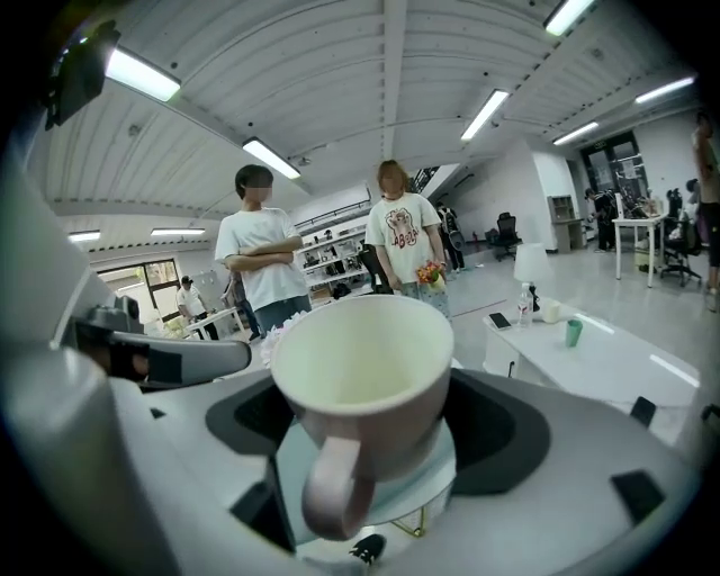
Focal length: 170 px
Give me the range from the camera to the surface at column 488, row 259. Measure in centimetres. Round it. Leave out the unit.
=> 373
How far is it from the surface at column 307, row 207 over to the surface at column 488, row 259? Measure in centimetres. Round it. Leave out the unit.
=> 487
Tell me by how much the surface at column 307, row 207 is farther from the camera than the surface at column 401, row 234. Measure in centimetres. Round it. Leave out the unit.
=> 311
